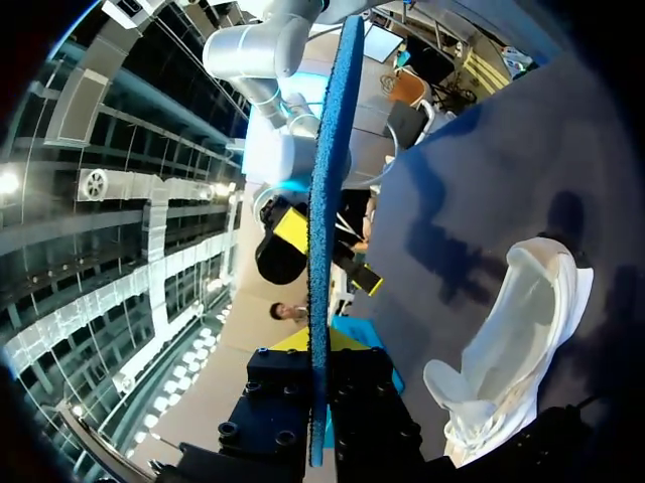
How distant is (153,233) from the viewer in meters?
4.05

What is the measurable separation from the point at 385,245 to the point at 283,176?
1.669ft

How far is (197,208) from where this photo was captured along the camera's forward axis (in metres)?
6.03

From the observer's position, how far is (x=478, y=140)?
296 millimetres

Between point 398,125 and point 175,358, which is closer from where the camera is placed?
point 398,125

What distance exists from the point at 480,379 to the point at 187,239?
7381 mm

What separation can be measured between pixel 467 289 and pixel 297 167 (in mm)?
377

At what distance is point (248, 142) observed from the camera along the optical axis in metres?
1.67

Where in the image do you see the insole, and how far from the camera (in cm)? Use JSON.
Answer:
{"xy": [325, 201], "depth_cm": 6.3}

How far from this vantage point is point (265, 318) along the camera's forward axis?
8.220 ft

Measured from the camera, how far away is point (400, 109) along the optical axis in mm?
1164

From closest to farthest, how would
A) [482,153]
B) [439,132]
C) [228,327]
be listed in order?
[482,153] → [439,132] → [228,327]

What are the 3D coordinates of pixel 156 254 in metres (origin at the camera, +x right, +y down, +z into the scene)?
(-4.172, 0.193, 4.264)

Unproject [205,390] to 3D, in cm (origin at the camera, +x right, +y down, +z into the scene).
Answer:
(-110.3, 138.3, 146.7)

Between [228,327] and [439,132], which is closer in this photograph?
[439,132]

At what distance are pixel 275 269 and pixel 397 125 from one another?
147.2cm

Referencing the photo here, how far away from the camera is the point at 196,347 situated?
5.37 m

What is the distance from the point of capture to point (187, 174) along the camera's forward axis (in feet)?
17.36
